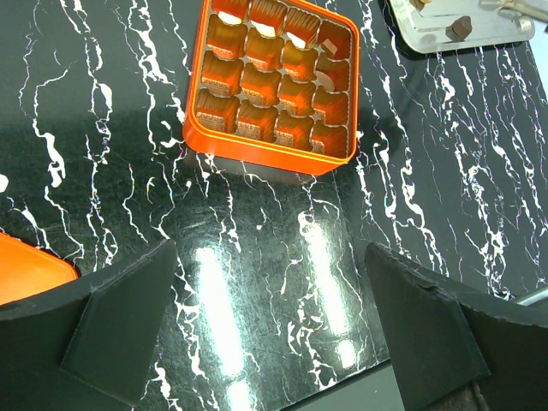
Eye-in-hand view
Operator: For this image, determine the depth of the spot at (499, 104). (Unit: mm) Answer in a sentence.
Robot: From the lens, the spot at (499, 104) is about 574 millimeters away.
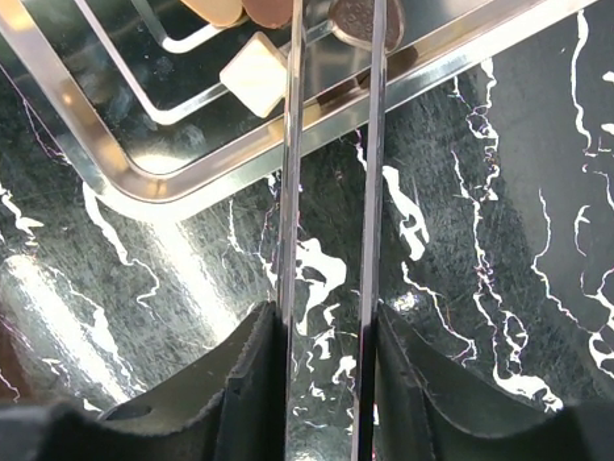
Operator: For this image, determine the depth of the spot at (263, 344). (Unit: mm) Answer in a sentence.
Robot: From the lens, the spot at (263, 344) is about 110 millimeters away.
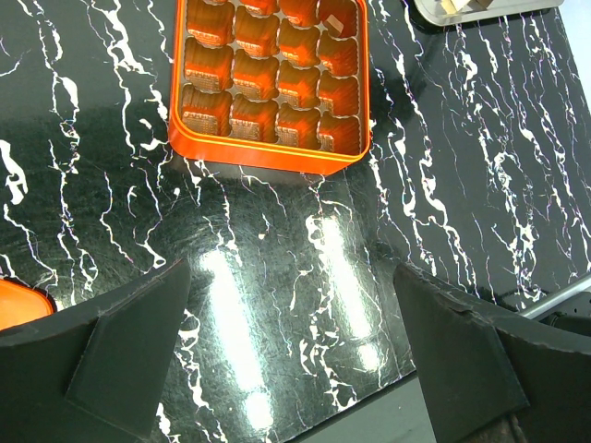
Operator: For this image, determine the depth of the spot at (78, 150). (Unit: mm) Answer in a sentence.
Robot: From the lens, the spot at (78, 150) is about 302 millimeters away.
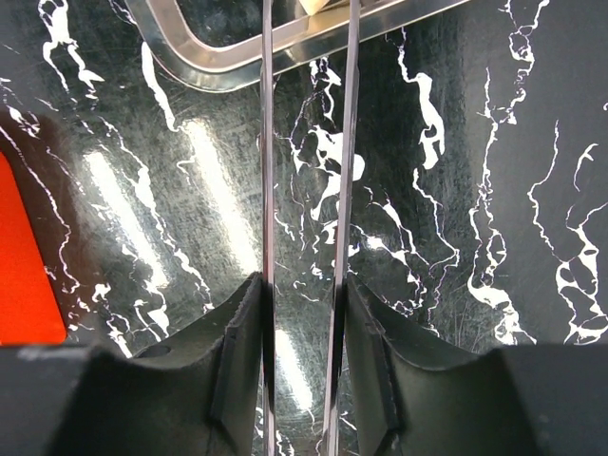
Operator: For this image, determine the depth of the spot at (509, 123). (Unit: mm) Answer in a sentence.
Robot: From the lens, the spot at (509, 123) is about 198 millimeters away.
